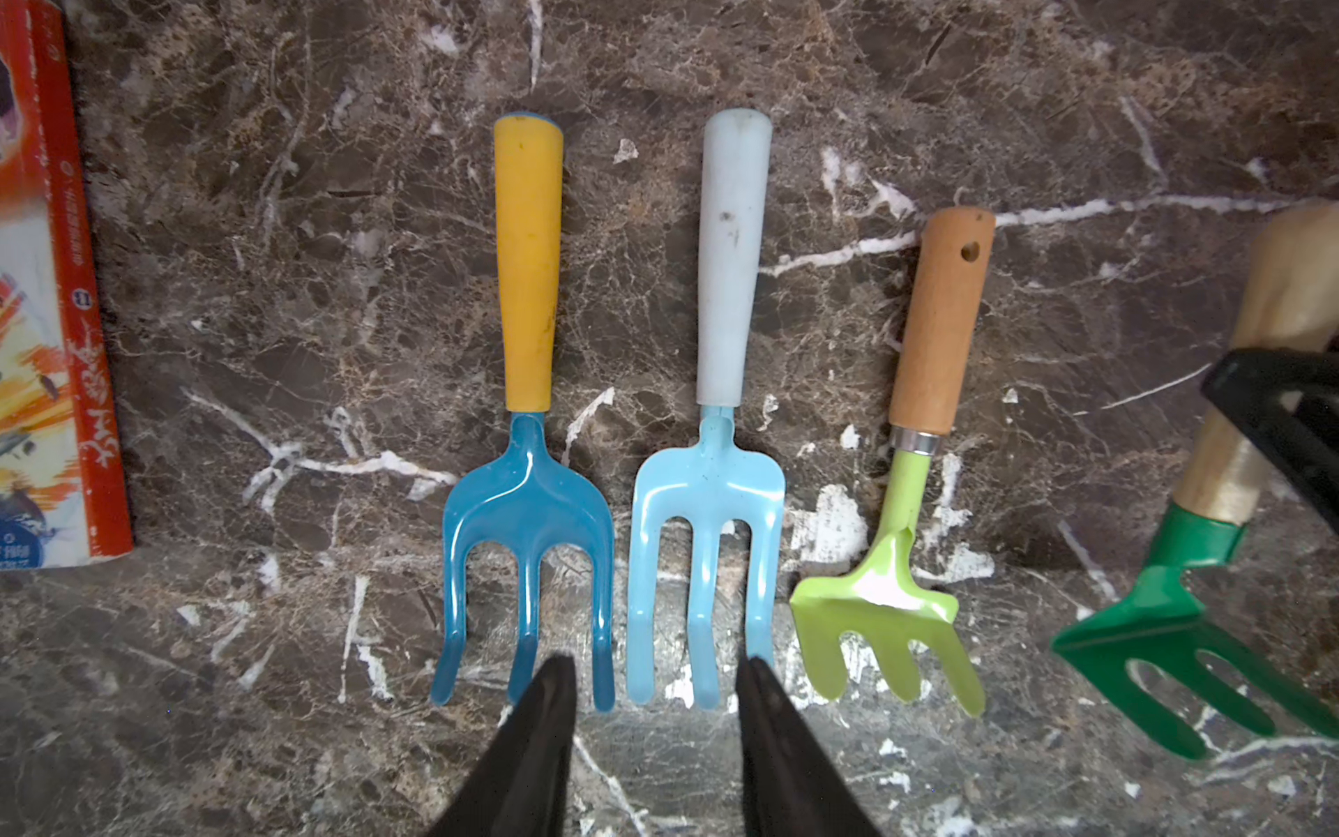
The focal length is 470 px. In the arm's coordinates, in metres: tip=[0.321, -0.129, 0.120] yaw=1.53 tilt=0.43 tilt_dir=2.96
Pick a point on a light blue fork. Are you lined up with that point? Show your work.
Light blue fork: at (708, 483)
Where the gripper would land: (638, 537)
Offset right in the picture ≈ 0.029 m
Offset up in the picture ≈ 0.021 m
Picture right, in the arm's axes = (cos(yaw), sin(yaw)) = (cos(1.53), sin(1.53)) = (0.041, 0.999)
Picture up, in the arm's axes = (-sin(yaw), cos(yaw)) = (-0.999, 0.041)
Move = offset right × picture right + offset up × picture up = 0.029 × (0.041, 0.999) + 0.021 × (-0.999, 0.041) = (-0.020, 0.030) m
New position = tip + move = (0.321, -0.129) + (-0.020, 0.030) = (0.301, -0.099) m
Length of the move = √((-0.020)² + 0.030²) = 0.036 m
Lined up (within 0.02 m)? 0.036 ≥ 0.02, so no
